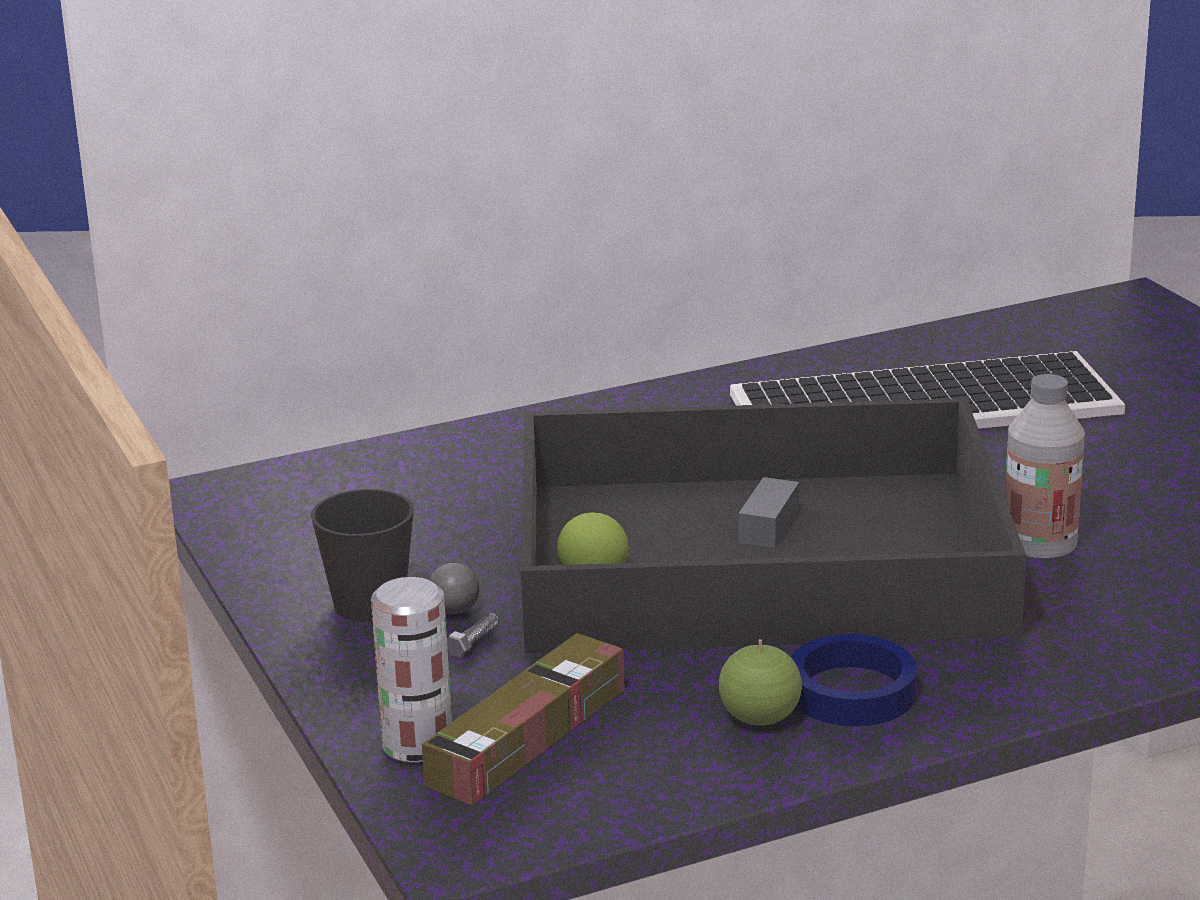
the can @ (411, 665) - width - 5 cm
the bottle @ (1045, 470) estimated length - 16 cm
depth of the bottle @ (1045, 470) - 200 cm
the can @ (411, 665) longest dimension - 14 cm
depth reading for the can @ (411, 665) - 173 cm
